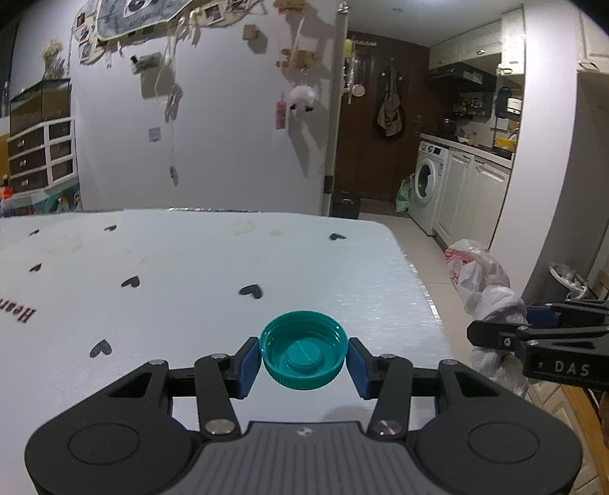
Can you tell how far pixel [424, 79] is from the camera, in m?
approx. 2.314 meters
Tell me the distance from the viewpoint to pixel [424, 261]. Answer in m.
approx. 2.030 meters
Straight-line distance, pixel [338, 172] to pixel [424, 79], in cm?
approx. 149.4 centimeters
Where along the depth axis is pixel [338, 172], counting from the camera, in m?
approx. 2.902 meters
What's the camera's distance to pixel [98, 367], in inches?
approx. 7.9 inches
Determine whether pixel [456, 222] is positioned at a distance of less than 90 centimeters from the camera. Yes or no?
no
